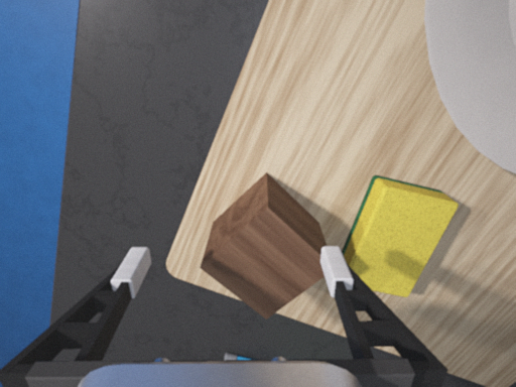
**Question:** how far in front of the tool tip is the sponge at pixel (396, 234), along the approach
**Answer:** 2.1 in

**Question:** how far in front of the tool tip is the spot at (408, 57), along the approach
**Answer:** 3.2 in

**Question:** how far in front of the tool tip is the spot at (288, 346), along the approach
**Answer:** 3.1 in

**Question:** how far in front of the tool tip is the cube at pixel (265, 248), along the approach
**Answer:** 0.8 in

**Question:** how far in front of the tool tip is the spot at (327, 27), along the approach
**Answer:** 3.2 in

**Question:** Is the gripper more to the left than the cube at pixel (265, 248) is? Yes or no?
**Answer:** yes

